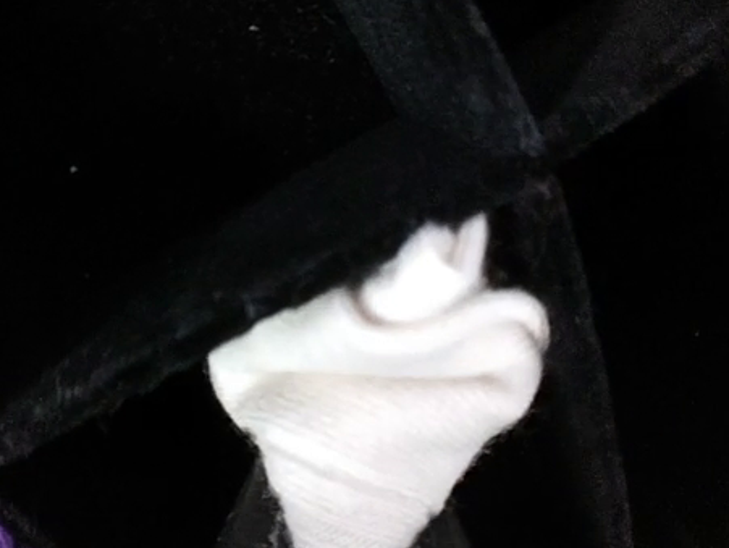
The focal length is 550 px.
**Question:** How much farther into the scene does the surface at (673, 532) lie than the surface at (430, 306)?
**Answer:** 3.2 cm

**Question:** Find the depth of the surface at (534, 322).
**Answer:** 5.6 cm

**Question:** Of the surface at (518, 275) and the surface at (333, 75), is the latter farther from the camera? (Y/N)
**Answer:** Y

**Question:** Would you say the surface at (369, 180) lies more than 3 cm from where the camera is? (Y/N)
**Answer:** Y

